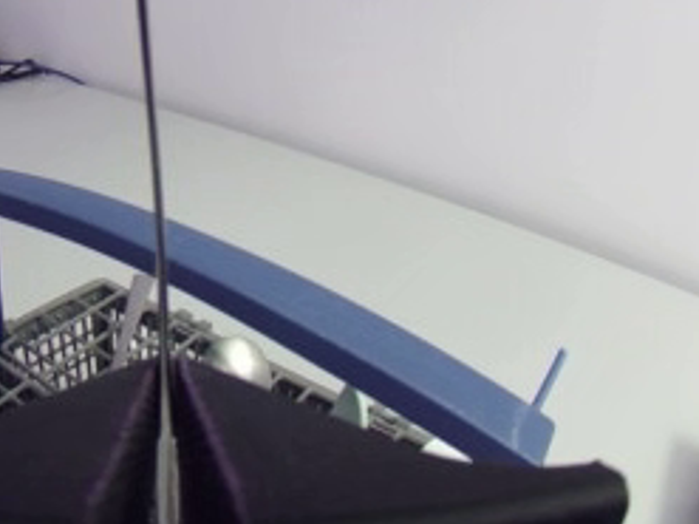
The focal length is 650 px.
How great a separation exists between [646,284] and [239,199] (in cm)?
43.1

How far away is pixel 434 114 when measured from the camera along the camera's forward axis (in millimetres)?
681

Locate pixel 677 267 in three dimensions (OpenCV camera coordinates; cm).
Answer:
(35.8, 1.4, 63.0)

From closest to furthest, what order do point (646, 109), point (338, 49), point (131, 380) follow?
point (131, 380) → point (646, 109) → point (338, 49)

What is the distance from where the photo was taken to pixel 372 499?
4.9cm

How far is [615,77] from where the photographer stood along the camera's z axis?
58.0 centimetres

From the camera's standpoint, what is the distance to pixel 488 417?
13.8cm

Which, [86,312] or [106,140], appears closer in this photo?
[86,312]

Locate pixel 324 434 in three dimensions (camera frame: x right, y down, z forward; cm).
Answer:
(-0.2, 1.8, 6.8)

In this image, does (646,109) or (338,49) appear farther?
(338,49)

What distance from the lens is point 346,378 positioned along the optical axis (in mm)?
146

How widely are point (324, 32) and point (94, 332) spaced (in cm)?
51.4

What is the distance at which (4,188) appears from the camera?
0.608ft

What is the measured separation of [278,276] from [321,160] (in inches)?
23.78

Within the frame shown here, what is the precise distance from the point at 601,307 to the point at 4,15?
0.983 meters

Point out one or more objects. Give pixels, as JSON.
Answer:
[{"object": "slim flat utensil", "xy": [151, 123]}]

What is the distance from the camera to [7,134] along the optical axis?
2.316ft

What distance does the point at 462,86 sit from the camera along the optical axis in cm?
65.3
